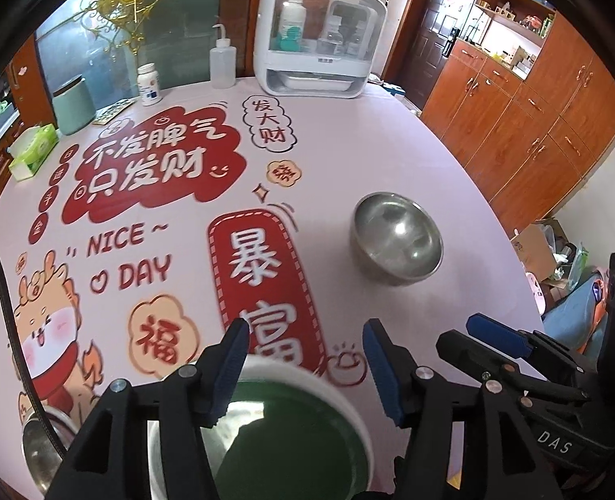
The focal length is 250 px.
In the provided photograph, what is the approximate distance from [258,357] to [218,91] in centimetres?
56.3

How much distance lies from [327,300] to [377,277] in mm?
64

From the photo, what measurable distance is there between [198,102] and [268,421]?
570mm

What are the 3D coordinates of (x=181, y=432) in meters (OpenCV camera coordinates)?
(-0.034, 0.048, 0.047)

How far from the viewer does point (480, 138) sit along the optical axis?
4.489ft

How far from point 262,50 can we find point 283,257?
42.6 cm

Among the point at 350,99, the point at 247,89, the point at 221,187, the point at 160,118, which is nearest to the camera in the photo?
the point at 221,187

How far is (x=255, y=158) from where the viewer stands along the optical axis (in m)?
0.355

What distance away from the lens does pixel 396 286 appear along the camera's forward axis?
0.281 meters

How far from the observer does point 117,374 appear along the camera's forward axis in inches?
6.87

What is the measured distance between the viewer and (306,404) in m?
0.161

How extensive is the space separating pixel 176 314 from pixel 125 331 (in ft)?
0.214

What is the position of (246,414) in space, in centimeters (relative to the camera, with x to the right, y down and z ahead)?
(-4.6, 12.5, 15.5)

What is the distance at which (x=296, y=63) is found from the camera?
39.5 centimetres

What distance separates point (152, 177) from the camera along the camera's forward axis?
30.7 centimetres

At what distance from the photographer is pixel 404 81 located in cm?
237.7

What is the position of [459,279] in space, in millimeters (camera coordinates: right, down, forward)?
(216, 40, 305)

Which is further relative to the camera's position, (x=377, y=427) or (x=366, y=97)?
(x=366, y=97)

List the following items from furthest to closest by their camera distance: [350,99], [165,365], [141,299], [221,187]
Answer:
[350,99]
[221,187]
[141,299]
[165,365]

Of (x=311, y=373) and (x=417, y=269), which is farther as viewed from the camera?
(x=417, y=269)

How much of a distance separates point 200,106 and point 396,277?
494mm

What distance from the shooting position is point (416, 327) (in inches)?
10.22

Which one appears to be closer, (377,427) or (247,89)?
(377,427)
